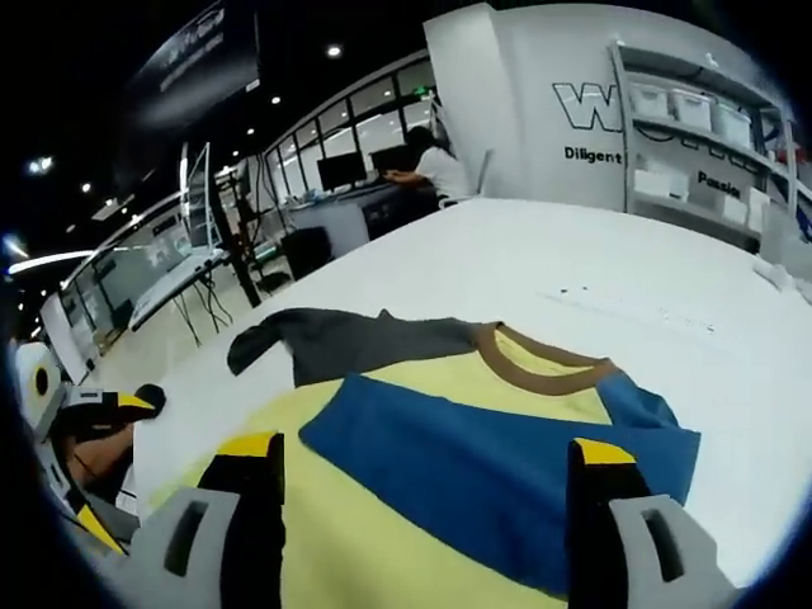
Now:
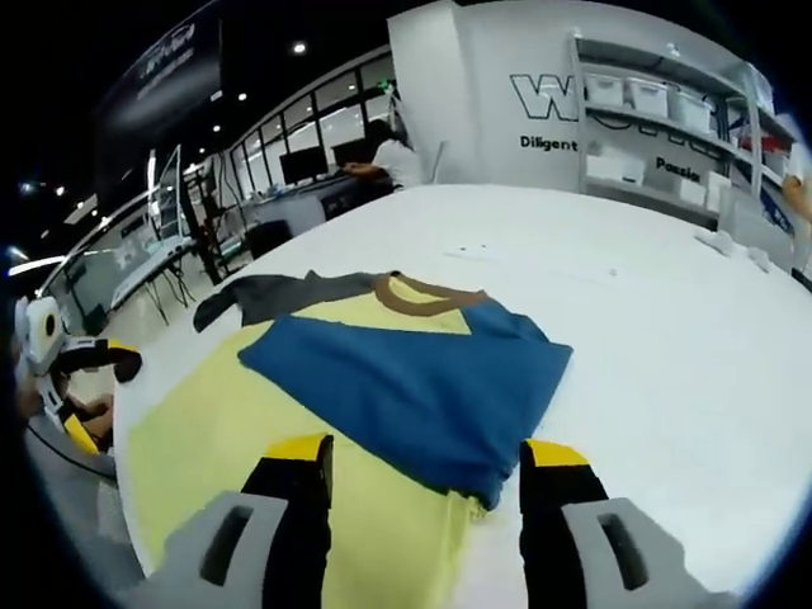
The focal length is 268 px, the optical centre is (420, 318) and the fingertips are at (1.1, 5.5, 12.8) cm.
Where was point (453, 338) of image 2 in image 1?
[595, 431]
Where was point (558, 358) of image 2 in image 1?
[690, 449]
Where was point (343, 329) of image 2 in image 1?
[449, 409]
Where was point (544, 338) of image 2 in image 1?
[675, 422]
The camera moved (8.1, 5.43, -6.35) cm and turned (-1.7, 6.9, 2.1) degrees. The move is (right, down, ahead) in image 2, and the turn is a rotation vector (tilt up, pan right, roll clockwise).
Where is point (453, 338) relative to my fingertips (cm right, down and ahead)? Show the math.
Same point in image 1: (595, 431)
Lens distortion: too large to triangulate
Depth ≈ 23.2 cm
Right of the camera = (x - centre x) × depth / focal length = (453 - 420) × 23.2 / 268 = 2.9 cm
Down from the camera = (y - centre y) × depth / focal length = (338 - 318) × 23.2 / 268 = 1.7 cm
From the fingertips = (right, down, depth) - fingertips = (2.9, 1.7, 23.2) - (1.1, 5.5, 12.8) = (1.8, -3.8, 10.4) cm
Between the fingers? no
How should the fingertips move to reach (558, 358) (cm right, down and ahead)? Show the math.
Same point in image 1: (690, 449)
Lens distortion: too large to triangulate
Depth ≈ 19.2 cm
Right of the camera ≈ 11.0 cm
Down from the camera ≈ 3.2 cm
From the fingertips = (right, down, depth) - fingertips = (11.0, 3.2, 19.2) - (1.1, 5.5, 12.8) = (9.9, -2.3, 6.4) cm
Between the fingers? no
